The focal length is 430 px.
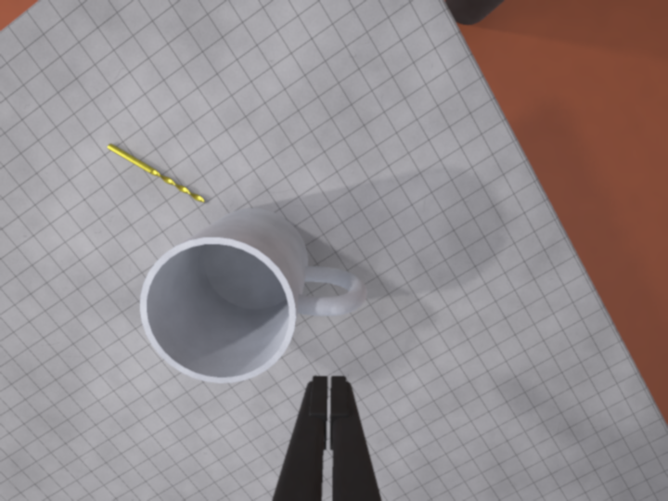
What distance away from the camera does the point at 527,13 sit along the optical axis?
2.632ft

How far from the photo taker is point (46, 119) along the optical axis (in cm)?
27.0

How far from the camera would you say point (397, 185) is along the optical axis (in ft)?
0.916

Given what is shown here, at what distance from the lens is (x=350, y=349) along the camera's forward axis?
307 mm

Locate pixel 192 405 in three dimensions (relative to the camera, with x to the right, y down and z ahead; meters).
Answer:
(-0.106, 0.116, 0.318)

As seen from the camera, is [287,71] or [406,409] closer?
[287,71]

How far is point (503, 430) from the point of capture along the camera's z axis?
0.322m

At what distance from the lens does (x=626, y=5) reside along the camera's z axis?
799 millimetres

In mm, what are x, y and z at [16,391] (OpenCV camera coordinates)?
(-236, 104, 316)

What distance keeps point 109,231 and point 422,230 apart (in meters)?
0.211

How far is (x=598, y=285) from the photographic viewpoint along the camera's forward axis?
92.9cm

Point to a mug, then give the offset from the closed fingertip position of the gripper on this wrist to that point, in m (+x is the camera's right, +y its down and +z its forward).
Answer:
[237, 296], offset (-0.065, -0.021, 0.135)

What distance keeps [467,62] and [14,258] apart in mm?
325

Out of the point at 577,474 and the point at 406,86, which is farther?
the point at 577,474

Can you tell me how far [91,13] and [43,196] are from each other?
11.9 cm

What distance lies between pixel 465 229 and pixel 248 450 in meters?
0.232

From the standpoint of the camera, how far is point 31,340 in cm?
30.6

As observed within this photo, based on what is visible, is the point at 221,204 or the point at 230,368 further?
the point at 221,204
